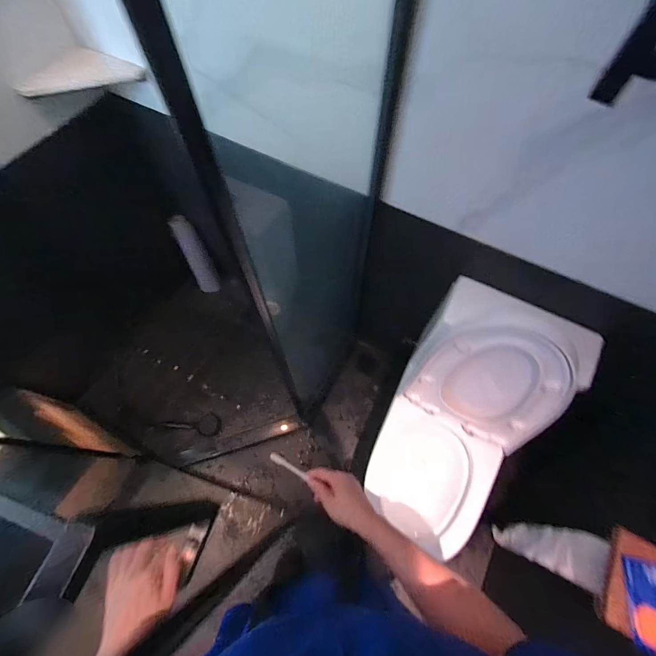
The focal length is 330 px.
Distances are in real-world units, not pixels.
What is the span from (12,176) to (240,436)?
48.81 inches

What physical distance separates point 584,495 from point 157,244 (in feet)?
5.979

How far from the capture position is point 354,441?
59.90 inches

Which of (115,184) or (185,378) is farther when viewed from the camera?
(185,378)

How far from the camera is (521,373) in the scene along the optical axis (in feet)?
2.689

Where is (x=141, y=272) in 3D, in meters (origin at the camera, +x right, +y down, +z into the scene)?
(-0.840, -0.249, 1.475)

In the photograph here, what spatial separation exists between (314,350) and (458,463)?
798 mm

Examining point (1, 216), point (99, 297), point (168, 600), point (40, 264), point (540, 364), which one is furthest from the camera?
point (99, 297)

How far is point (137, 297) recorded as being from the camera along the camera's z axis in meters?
1.498

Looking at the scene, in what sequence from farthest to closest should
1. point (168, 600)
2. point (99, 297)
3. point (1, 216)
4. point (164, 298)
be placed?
point (164, 298) > point (99, 297) > point (1, 216) > point (168, 600)

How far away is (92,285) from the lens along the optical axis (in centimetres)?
137.1

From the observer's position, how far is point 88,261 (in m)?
1.328

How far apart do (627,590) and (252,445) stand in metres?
1.300

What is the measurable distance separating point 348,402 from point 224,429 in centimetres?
60.2

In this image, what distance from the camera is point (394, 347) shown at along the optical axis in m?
1.551

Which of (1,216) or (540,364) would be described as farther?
(1,216)

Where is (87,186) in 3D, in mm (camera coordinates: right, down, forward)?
(-889, -523, 1213)

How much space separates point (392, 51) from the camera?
1.768 ft

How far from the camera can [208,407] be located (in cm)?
159.4

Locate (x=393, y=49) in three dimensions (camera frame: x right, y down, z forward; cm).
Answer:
(10.7, -45.6, 53.7)

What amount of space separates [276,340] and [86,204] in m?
0.924

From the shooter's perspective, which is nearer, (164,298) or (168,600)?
(168,600)

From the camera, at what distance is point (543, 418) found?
2.869 feet
